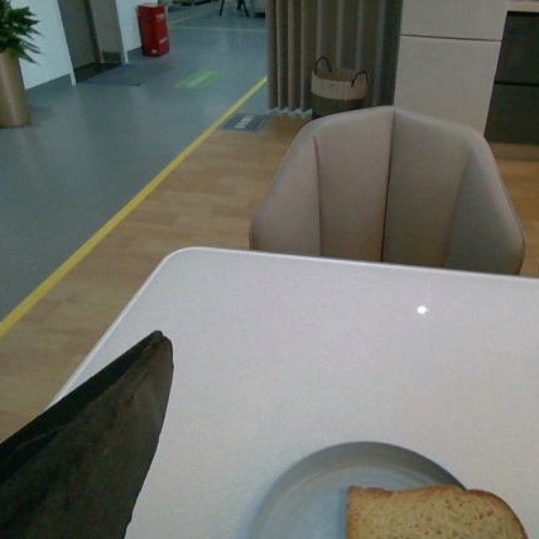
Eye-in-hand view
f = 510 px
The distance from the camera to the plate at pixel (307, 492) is 44.7 cm.
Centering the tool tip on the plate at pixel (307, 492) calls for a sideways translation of 2.8 cm to the left.
